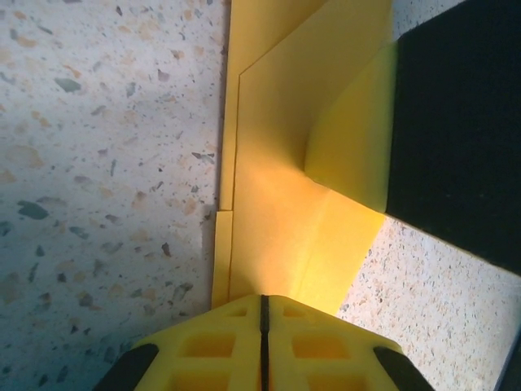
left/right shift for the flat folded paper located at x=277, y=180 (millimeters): 3 to the right
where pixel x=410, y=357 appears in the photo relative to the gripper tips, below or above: below
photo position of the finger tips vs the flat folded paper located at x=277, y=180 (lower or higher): lower
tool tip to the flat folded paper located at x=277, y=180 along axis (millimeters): 23
